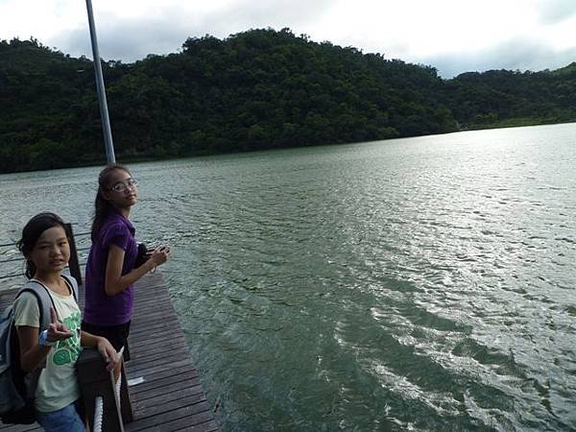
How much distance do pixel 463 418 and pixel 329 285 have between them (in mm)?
4714

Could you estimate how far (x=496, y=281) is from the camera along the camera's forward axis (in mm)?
8414

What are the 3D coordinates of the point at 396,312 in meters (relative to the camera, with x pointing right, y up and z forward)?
(1.95, -1.74, 7.46)

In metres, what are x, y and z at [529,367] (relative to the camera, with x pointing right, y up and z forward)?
(3.17, -1.99, 5.44)

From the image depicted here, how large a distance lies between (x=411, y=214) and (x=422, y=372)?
10659 millimetres

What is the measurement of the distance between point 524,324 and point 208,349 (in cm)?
508

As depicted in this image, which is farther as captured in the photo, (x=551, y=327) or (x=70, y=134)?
(x=70, y=134)

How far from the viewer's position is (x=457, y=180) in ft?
78.2

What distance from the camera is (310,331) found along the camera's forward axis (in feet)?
23.2

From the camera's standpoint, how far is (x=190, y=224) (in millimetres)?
17734

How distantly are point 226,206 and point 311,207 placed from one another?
4.90 metres

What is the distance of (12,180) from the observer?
2269 inches

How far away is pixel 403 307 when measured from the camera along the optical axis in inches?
300

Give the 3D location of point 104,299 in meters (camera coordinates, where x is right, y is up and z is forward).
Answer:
(-1.26, -0.57, 2.83)

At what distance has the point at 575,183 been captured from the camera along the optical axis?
18.3 meters

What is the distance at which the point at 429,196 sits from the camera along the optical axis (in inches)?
755

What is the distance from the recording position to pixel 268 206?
65.5 feet

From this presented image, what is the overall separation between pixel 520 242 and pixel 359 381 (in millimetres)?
7625

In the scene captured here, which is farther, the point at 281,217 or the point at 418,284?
the point at 281,217

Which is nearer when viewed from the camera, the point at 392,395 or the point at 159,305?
the point at 392,395

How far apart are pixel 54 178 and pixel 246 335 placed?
57.3 m

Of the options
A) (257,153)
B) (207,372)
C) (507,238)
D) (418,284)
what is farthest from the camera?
(257,153)

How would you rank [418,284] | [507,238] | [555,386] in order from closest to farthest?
[555,386] → [418,284] → [507,238]
